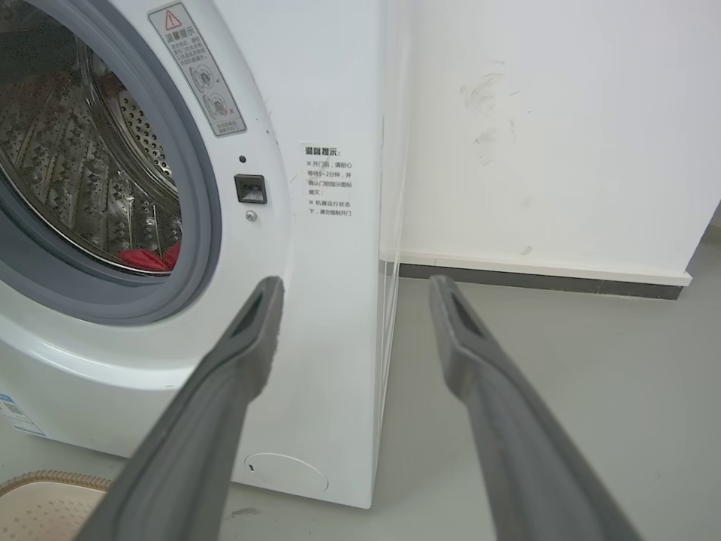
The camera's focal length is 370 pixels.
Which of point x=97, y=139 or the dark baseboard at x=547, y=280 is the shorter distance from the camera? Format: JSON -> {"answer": "point x=97, y=139"}
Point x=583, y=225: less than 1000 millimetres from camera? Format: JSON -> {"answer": true}
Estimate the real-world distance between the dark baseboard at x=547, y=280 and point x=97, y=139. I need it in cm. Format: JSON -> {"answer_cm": 103.2}
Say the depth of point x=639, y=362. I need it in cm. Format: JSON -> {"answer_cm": 74.5}
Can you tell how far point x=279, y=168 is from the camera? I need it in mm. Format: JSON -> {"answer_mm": 262}
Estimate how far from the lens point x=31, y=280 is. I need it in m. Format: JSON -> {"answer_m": 0.389}
